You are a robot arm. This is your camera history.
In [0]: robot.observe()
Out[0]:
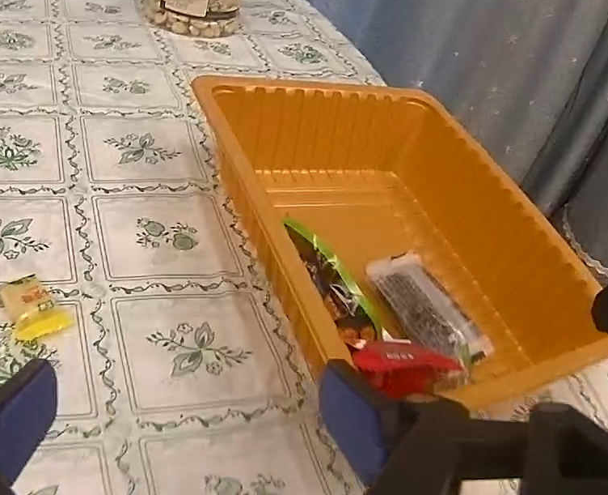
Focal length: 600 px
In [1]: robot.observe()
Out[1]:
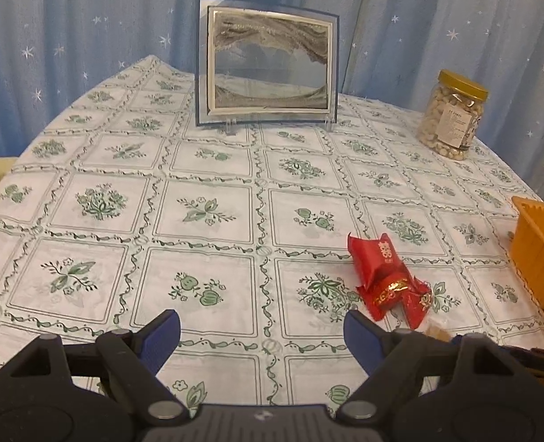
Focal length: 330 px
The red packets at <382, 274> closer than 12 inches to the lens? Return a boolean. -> True
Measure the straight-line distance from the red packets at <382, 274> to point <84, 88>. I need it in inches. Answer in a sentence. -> The 3D distance between the red packets at <382, 274> and point <84, 88> comes to 29.5 inches.
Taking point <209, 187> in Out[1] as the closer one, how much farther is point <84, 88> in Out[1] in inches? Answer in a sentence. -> The distance from the camera to point <84, 88> in Out[1] exceeds that to point <209, 187> in Out[1] by 12.8 inches.
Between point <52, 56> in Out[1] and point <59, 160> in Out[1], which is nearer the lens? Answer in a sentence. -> Between point <59, 160> in Out[1] and point <52, 56> in Out[1], the lens is nearest to point <59, 160> in Out[1].
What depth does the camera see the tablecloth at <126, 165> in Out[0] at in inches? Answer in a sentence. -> The tablecloth at <126, 165> in Out[0] has a depth from the camera of 15.9 inches.
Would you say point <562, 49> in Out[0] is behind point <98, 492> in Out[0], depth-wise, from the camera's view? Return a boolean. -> True
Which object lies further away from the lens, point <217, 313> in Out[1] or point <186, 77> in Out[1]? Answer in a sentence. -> Of the two, point <217, 313> in Out[1] and point <186, 77> in Out[1], the farther is point <186, 77> in Out[1].
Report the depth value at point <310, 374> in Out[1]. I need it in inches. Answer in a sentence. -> Relative to the camera, point <310, 374> in Out[1] sits at a depth of 7.6 inches.
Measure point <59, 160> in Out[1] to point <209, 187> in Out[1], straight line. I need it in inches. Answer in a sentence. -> The distance separating point <59, 160> in Out[1] and point <209, 187> in Out[1] is roughly 7.1 inches.
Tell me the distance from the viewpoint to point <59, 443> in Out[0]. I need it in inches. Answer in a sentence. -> Judging by eye, point <59, 443> in Out[0] is 9.8 inches from the camera.
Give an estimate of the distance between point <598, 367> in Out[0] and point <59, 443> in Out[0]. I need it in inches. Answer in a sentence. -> In the real scene, point <598, 367> in Out[0] and point <59, 443> in Out[0] are separated by 14.4 inches, point to point.
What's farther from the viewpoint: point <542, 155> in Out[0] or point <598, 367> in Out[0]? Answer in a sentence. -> Of point <542, 155> in Out[0] and point <598, 367> in Out[0], the one with the larger depth is point <542, 155> in Out[0].
